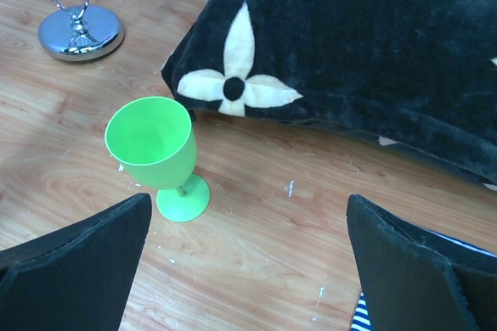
Going by the picture, should the green cup be shifted left or right to make it less off-centre?
Answer: right
Suppose the green cup stays put and the gripper edges right from the camera's view. Does the gap between them shrink?
Answer: no
